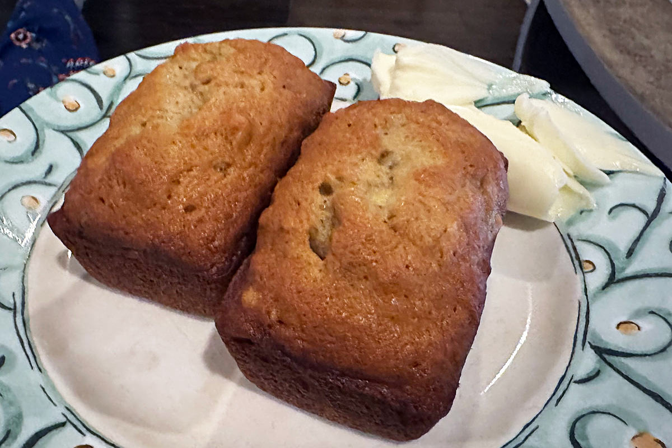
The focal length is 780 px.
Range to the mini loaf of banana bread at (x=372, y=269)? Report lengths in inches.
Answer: That's 8.1 in.
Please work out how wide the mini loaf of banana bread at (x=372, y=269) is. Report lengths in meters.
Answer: Around 0.064 m, I'd say.
